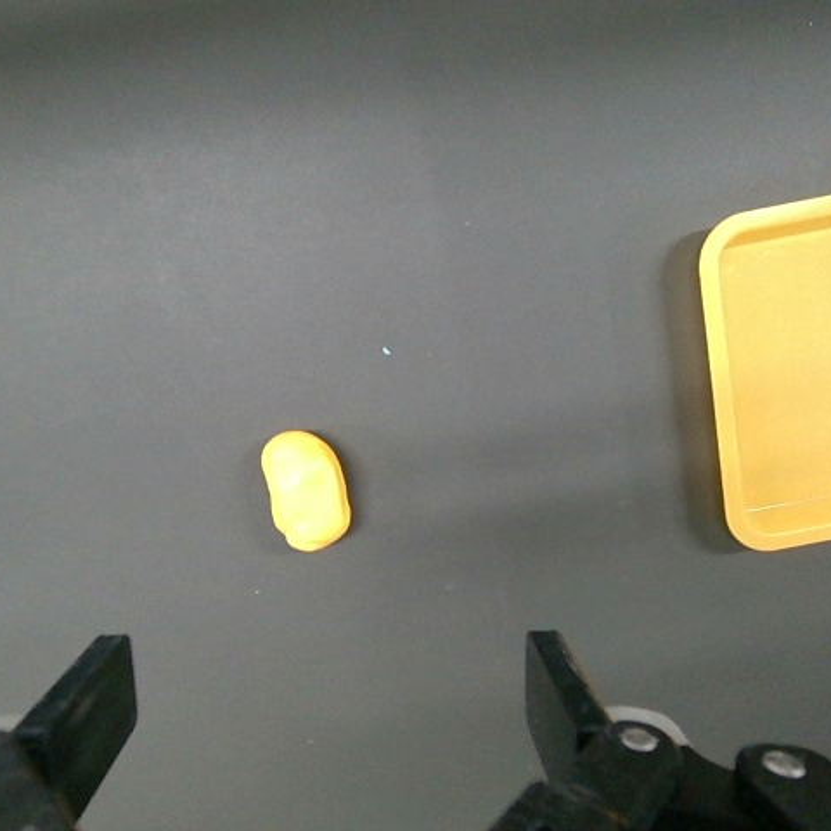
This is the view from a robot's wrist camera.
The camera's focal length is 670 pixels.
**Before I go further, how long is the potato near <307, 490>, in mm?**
93

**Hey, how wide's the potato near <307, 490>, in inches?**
2.3

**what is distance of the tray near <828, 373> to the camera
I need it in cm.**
51.9

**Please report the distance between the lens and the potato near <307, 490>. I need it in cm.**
49.4

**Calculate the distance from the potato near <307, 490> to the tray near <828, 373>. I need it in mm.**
414

